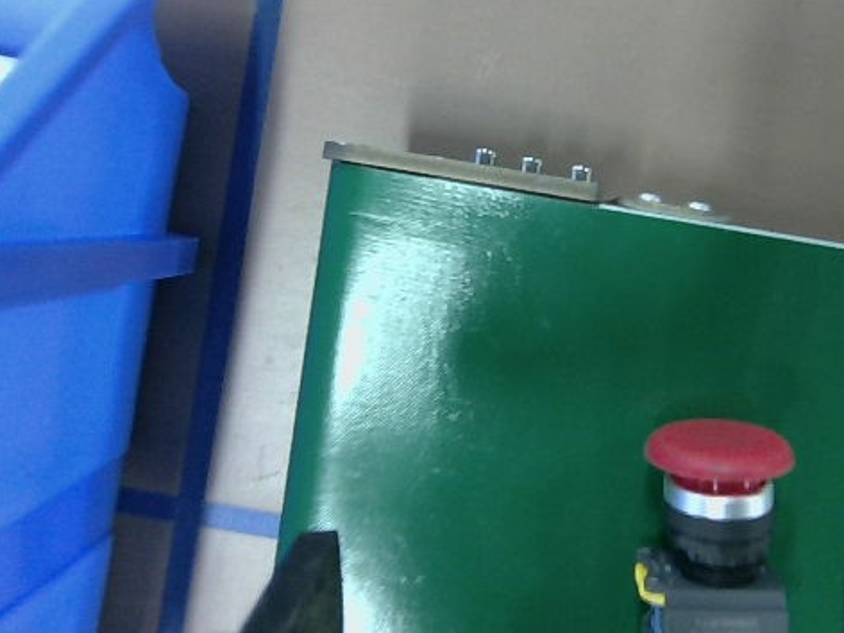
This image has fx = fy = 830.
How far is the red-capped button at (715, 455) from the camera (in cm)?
26.0
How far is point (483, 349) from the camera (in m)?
0.269
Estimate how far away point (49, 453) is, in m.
0.288
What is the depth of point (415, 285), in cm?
27.3
